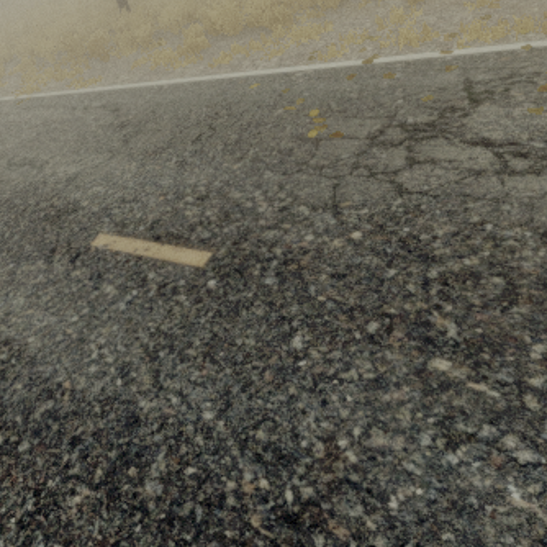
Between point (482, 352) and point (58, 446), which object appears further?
point (58, 446)

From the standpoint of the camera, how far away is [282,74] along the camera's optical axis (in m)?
6.94

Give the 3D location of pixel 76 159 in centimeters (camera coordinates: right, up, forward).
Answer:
(-276, 159, 687)

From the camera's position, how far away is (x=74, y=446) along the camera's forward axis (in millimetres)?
3665

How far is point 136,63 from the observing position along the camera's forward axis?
978 centimetres

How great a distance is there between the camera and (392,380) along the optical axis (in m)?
3.32

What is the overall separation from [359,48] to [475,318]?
498 centimetres

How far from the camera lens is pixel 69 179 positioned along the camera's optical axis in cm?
649

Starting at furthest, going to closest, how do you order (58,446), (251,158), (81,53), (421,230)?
(81,53)
(251,158)
(421,230)
(58,446)

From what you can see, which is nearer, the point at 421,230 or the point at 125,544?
the point at 125,544

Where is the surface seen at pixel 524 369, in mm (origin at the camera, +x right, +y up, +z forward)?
(1306, -464, 3156)

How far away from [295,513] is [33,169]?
6.08 meters

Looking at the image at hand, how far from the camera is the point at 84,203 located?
5.90m

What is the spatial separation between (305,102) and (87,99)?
15.6 feet

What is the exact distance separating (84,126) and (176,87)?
5.23 ft

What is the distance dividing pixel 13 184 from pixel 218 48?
4.44 m

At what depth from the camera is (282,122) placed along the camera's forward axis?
19.3ft

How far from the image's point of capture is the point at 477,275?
3641 mm

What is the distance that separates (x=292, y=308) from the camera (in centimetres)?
390

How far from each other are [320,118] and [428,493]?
3879 millimetres

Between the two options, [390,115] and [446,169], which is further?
[390,115]

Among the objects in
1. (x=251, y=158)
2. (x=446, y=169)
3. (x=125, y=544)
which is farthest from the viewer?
(x=251, y=158)

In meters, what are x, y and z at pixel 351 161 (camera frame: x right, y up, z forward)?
(0.71, 1.07, 4.91)
